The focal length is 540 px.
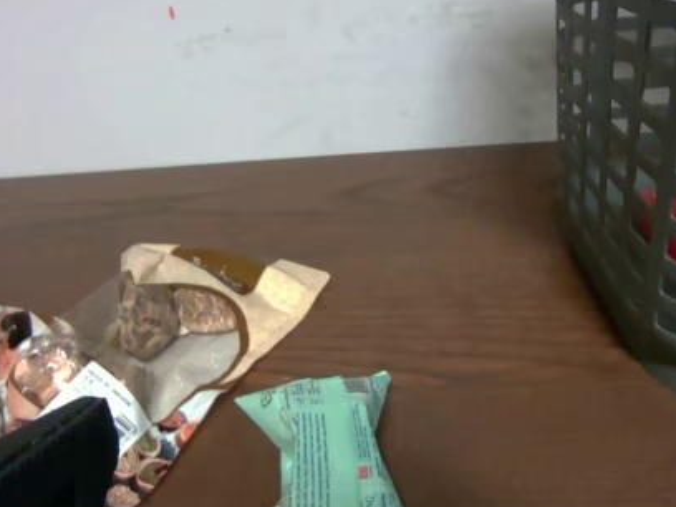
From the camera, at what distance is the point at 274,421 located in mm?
267

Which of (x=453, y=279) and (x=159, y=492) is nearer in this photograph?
(x=159, y=492)

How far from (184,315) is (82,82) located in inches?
14.44

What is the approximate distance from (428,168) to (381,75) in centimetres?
11.2

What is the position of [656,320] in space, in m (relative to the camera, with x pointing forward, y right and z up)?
(0.274, 0.168, -0.035)

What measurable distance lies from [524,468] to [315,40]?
0.455 metres

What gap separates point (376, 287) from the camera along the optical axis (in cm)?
40.6

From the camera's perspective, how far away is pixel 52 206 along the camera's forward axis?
1.924ft

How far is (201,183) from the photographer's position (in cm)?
59.8

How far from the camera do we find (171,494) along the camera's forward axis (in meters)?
0.278

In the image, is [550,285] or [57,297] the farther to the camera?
[57,297]

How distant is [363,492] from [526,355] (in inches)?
6.04

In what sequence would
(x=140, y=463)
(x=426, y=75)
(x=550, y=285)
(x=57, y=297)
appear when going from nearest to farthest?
(x=140, y=463) → (x=550, y=285) → (x=57, y=297) → (x=426, y=75)

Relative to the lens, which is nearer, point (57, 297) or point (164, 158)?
point (57, 297)

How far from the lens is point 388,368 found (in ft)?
1.100

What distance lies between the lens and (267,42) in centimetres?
56.1

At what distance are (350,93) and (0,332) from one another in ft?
1.332

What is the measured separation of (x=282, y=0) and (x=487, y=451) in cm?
46.2

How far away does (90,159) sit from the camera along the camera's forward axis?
2.122ft

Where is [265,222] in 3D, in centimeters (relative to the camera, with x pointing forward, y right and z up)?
(50.8, -6.7, 2.9)

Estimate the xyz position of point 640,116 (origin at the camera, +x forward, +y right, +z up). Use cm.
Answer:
(24.6, 14.4, 6.5)

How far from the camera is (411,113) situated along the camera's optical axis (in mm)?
593

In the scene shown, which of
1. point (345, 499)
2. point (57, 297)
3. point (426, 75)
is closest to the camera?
point (345, 499)
